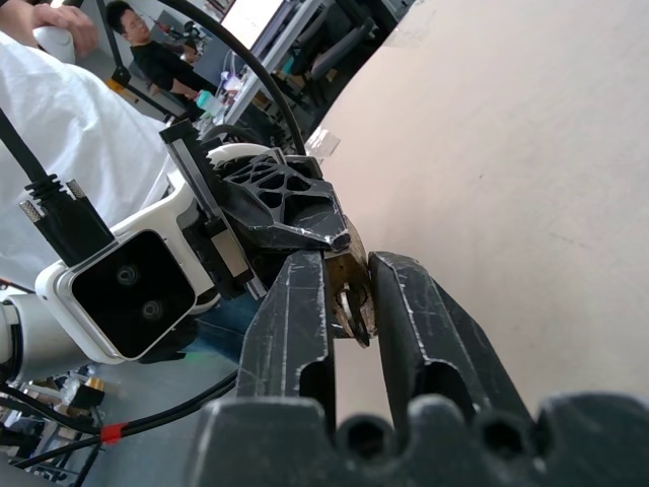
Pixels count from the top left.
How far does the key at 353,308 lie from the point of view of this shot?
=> 10 cm
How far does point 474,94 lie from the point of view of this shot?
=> 33 cm
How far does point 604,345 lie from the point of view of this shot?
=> 16 cm
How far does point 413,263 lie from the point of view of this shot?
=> 9 cm
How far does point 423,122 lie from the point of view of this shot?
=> 38 cm
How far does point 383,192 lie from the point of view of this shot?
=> 37 cm
